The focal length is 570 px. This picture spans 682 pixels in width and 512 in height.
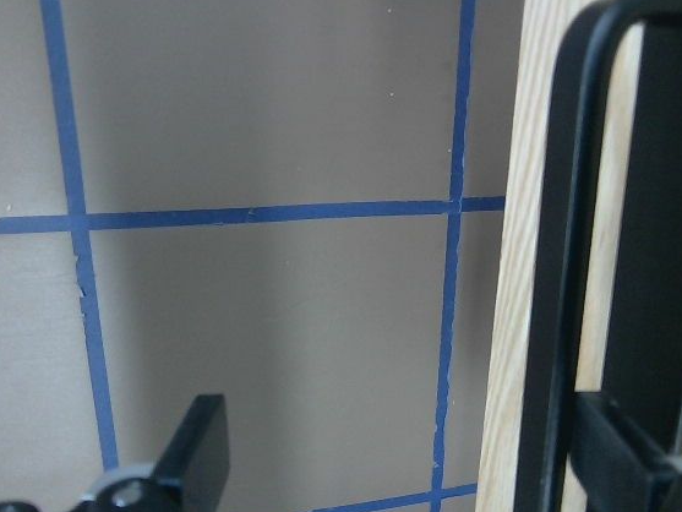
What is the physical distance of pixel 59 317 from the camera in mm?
353

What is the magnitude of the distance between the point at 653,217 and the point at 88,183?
0.30 m

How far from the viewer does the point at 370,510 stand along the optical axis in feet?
1.46

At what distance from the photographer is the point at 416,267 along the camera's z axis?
398 millimetres

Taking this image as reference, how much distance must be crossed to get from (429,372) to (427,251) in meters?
0.09

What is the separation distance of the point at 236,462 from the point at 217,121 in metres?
0.23

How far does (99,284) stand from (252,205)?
4.12 inches

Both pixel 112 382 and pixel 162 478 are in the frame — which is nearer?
pixel 162 478

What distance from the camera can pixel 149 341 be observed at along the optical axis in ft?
1.21

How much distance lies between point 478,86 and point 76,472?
367mm

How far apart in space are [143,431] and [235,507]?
0.301 ft

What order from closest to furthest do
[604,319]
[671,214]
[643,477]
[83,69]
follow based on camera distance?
[643,477], [671,214], [604,319], [83,69]

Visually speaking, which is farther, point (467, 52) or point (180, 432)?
point (467, 52)

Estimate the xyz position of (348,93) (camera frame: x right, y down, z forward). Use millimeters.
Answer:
(5, -100, 356)

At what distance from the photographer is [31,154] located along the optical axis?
325mm

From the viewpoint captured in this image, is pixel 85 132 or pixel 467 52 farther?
pixel 467 52

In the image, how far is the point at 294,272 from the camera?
0.38m

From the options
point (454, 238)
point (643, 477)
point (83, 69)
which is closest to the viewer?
point (643, 477)

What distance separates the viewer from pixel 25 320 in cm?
34.8

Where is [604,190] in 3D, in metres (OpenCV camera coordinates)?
(0.075, -0.019, 0.162)

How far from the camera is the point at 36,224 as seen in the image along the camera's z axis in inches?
13.20

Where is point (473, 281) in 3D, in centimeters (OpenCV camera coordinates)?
(9.5, 1.8, 41.1)

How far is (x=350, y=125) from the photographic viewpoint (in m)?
0.36
